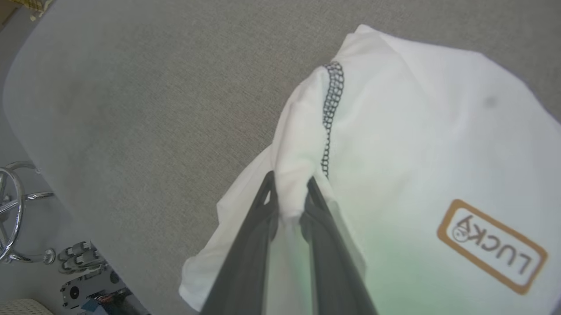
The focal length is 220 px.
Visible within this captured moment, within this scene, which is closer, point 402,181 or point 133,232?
point 402,181

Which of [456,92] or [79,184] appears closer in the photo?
[456,92]

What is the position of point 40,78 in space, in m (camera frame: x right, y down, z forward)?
(-0.295, -0.097, 0.248)

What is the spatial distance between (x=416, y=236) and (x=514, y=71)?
13.7cm

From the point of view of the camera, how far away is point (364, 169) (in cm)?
14.8

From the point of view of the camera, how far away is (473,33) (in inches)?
6.19

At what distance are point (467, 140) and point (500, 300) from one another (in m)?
0.104

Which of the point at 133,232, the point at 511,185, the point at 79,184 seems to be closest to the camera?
the point at 511,185

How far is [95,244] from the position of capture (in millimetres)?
184

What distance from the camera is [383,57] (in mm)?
148

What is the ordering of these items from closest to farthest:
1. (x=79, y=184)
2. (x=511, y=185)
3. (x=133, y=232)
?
(x=511, y=185), (x=133, y=232), (x=79, y=184)

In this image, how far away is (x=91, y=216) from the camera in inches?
7.45

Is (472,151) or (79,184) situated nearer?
(472,151)

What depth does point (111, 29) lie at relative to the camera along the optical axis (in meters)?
0.236

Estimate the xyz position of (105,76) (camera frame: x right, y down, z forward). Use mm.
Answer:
(-183, -85, 220)

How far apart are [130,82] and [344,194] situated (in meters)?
0.223

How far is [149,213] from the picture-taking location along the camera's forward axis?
0.576 feet

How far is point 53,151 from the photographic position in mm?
219

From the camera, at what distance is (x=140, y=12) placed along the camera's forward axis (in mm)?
231

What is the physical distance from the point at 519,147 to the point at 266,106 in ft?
0.583

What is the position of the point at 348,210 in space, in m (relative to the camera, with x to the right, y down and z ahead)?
(0.046, 0.036, 0.146)

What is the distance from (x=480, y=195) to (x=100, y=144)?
0.314m

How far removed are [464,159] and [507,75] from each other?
68mm
